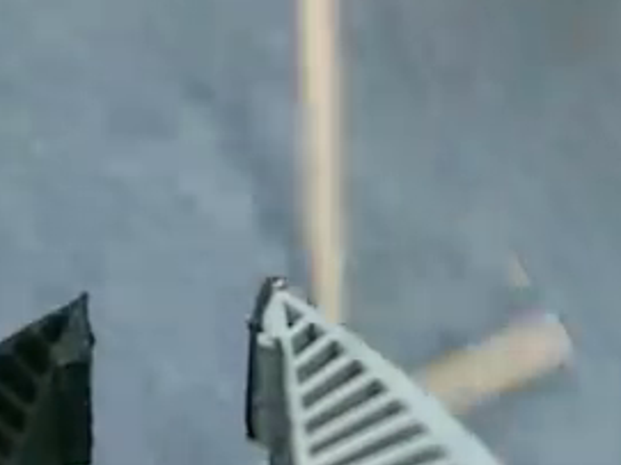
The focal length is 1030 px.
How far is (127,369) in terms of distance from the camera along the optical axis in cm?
27.4

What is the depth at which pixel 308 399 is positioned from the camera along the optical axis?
0.108m

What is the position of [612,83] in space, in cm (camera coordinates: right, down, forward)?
(6.7, -3.4, 24.5)

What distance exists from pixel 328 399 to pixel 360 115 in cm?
15.4

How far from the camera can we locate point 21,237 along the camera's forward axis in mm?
272

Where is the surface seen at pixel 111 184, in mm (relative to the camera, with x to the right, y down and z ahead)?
(-52, -12, 267)

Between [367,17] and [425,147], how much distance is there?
34 mm

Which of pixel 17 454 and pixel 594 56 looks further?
pixel 594 56

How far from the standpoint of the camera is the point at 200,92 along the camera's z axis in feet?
0.857

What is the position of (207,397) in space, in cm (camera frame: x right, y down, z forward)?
(-2.7, 4.3, 27.1)

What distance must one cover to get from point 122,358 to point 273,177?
0.210ft

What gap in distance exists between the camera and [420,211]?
254mm

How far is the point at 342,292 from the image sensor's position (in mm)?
261

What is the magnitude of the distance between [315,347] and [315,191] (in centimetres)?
14.4

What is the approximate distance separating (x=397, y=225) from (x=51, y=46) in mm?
102

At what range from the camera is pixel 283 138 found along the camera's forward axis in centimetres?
25.8

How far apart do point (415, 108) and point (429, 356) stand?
0.060 m

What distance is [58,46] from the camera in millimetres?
267

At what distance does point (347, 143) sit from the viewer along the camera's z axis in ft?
0.842
